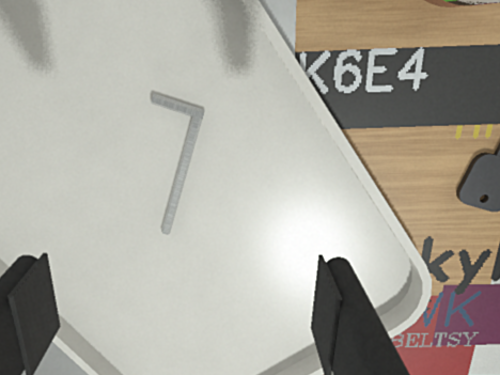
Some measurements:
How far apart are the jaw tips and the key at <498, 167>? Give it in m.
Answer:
About 0.163 m.
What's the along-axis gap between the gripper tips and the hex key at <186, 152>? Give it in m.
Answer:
Close to 0.098 m.
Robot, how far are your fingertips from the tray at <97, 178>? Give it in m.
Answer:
The tray is 0.112 m away.
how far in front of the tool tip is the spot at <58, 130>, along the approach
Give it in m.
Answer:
Roughly 0.102 m.
